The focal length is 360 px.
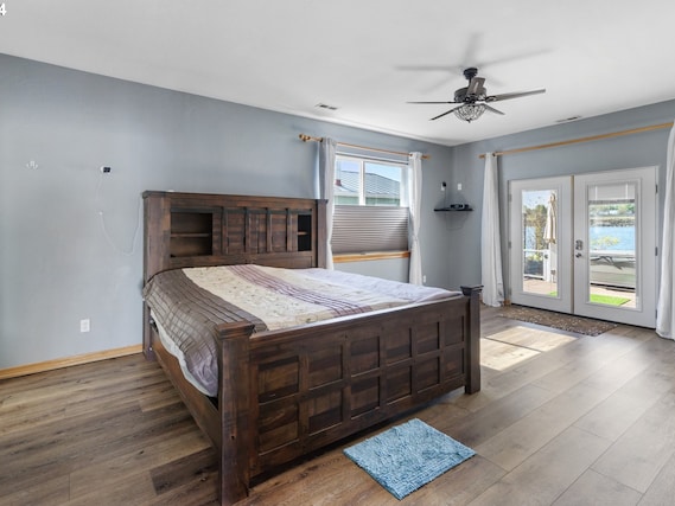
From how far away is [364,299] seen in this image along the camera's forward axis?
2.49m

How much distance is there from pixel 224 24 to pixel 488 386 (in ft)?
11.2

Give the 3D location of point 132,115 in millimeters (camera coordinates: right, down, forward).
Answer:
(-2065, -1385, 3574)

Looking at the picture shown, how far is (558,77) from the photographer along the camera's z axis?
11.7 feet

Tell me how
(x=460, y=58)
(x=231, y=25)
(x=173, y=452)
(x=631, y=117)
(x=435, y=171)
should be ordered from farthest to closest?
(x=435, y=171)
(x=631, y=117)
(x=460, y=58)
(x=231, y=25)
(x=173, y=452)

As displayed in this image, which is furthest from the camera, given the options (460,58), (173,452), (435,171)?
(435,171)

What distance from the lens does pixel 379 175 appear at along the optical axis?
18.7ft

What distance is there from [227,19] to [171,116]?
1609 millimetres

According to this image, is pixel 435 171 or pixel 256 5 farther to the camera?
pixel 435 171

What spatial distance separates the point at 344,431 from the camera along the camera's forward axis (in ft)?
6.72

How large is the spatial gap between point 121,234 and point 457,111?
3504 mm

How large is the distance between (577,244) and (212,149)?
4994 millimetres

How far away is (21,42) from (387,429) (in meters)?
4.01

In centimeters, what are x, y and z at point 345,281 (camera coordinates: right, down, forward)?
(8, 27, 336)

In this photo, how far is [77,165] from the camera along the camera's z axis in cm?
331

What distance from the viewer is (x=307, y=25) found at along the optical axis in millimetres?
2614

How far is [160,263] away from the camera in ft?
11.4

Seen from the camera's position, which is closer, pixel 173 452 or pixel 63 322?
pixel 173 452

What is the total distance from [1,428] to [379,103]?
4.44m

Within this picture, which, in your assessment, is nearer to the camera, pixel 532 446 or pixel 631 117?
pixel 532 446

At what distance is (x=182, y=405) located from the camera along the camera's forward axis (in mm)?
2587

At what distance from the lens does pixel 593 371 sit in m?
3.20

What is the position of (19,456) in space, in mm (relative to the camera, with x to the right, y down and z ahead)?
(-1787, 1146, 1987)
